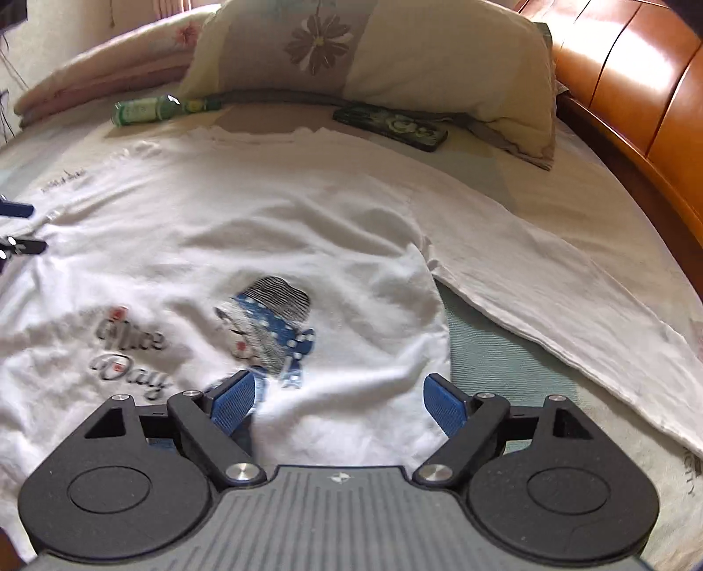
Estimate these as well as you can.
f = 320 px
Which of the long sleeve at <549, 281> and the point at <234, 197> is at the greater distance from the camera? The point at <234, 197>.
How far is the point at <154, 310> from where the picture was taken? Roughly 7.9 inches.
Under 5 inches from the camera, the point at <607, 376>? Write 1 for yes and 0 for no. 0
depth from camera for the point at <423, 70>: Roughly 15.1 inches.
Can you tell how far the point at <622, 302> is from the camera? Roughly 8.8 inches.
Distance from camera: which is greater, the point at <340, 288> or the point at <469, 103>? The point at <469, 103>.
